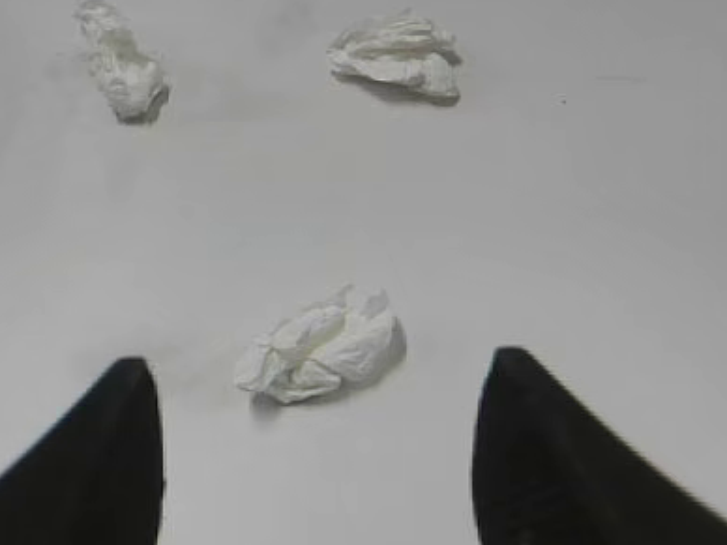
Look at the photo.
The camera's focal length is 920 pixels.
Taking the surface at [313, 261] as the reference, the surface at [64, 96] is farther away by 2.7 inches.
The real-world distance between the surface at [581, 186] and the surface at [548, 212] is approximately 0.9 inches.
The z-distance from the camera to the surface at [711, 388] is 14.7 inches.
The distance from the camera to the surface at [581, 186] comes out to 17.1 inches.
